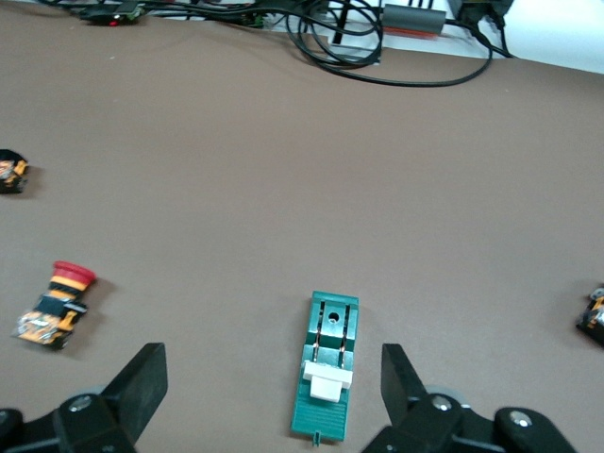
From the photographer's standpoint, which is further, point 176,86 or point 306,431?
point 176,86

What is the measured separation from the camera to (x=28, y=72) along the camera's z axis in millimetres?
513

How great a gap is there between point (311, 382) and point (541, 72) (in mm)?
528

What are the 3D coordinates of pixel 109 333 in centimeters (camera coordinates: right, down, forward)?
(-18.5, 9.8, 34.4)

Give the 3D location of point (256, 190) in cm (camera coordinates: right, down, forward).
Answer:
(-5.6, -4.6, 42.0)

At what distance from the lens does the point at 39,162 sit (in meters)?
0.44

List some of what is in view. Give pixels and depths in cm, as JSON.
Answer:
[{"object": "load switch", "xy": [326, 373], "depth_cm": 28.0}]

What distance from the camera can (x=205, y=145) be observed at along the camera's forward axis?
45.1 cm

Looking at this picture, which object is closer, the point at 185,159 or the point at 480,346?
the point at 480,346

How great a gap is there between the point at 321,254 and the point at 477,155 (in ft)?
0.77

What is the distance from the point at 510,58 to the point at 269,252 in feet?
1.50

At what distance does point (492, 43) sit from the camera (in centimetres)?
54.4

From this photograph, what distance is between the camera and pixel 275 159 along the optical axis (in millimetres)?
442

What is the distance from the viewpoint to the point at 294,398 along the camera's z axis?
12.52 inches

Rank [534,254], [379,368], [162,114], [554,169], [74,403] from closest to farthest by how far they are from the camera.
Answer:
1. [74,403]
2. [379,368]
3. [534,254]
4. [554,169]
5. [162,114]

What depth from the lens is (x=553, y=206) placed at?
41.0 cm

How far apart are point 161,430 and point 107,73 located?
47.1 cm

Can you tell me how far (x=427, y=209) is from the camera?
0.41m
